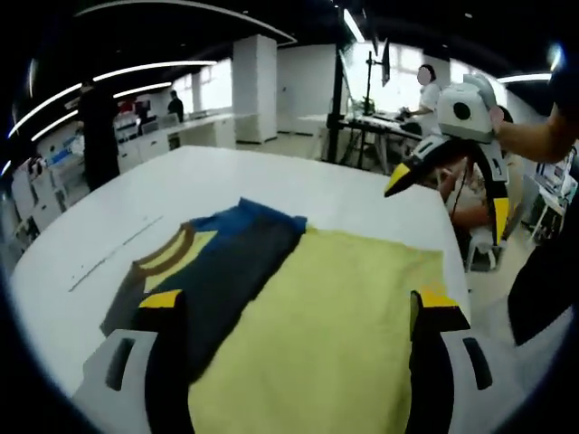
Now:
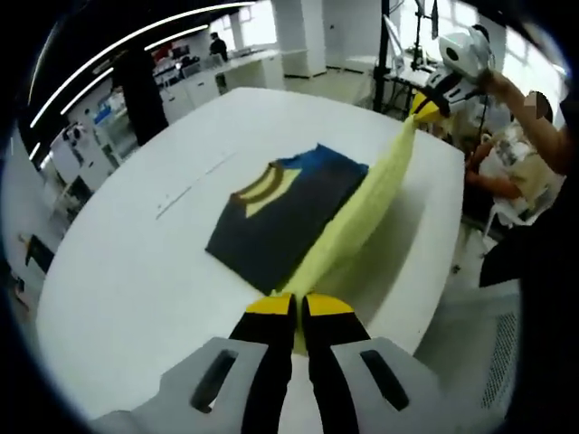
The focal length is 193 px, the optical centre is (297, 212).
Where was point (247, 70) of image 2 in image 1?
[200, 131]
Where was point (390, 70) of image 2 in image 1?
[344, 116]
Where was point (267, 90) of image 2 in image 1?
[211, 148]
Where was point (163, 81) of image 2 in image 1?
[124, 137]
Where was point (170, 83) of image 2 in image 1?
[129, 139]
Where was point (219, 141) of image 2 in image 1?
[146, 203]
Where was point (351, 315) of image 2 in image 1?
on the gripper
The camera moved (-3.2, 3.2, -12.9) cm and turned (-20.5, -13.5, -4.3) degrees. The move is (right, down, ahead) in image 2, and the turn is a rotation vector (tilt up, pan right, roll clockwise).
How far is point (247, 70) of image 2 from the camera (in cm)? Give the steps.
Same point in image 1: (200, 131)
Lens distortion: too large to triangulate
Depth by eye ≈ 237.6 cm
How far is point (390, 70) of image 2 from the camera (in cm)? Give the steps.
Same point in image 1: (344, 116)
Lens distortion: too large to triangulate
Depth by eye ≈ 58.3 cm
